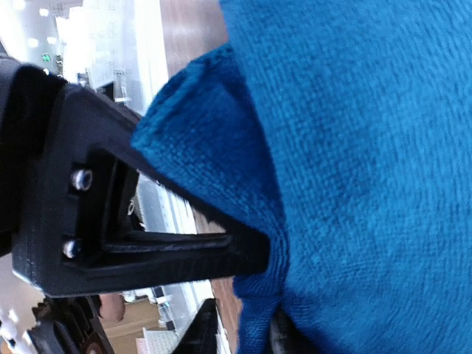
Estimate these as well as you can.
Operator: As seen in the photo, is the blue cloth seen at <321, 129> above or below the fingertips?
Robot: above
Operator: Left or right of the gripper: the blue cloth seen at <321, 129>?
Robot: right
